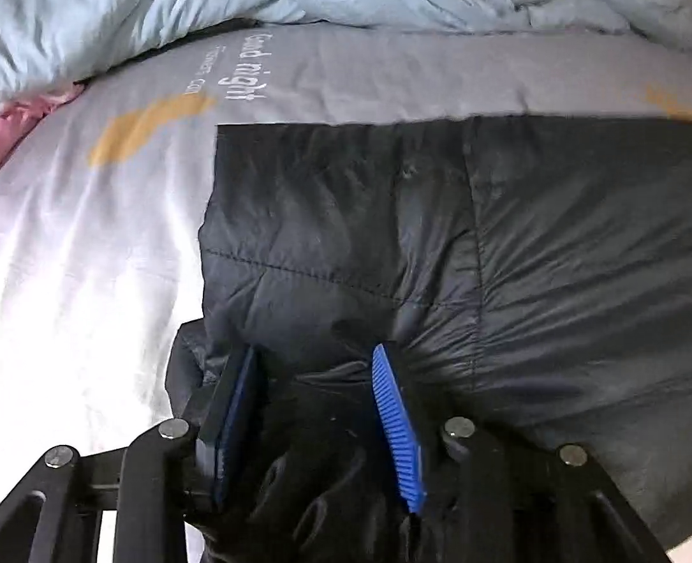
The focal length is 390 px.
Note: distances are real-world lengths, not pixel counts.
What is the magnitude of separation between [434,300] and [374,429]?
0.153 ft

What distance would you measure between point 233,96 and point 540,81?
1.005ft

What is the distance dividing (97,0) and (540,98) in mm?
507

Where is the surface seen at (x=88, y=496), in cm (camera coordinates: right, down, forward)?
(-5.1, 4.6, 5.9)

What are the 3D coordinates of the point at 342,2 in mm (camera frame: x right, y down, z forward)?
(4, -349, 404)

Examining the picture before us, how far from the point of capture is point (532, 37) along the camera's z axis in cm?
39.5

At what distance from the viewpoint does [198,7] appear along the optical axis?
0.398 meters

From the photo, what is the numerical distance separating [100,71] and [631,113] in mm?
649

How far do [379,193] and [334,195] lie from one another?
17mm

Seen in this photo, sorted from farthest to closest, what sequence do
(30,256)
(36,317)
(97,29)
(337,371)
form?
1. (97,29)
2. (30,256)
3. (36,317)
4. (337,371)

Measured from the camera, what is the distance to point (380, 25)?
433 mm

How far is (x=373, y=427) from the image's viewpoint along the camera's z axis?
107 mm

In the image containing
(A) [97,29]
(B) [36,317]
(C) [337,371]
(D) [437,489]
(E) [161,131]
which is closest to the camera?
(D) [437,489]

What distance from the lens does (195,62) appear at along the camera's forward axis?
0.403 metres

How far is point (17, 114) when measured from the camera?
33.7 cm

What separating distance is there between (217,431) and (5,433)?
5.45 inches

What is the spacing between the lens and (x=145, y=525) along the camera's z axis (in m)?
0.048

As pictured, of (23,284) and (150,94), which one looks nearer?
(23,284)

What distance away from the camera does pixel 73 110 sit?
1.207 ft

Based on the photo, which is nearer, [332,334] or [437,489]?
[437,489]

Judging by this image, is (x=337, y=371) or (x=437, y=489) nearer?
(x=437, y=489)

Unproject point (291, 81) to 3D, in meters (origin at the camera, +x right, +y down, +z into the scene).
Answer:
(-0.050, -0.193, 0.342)

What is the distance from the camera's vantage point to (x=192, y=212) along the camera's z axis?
0.213 meters
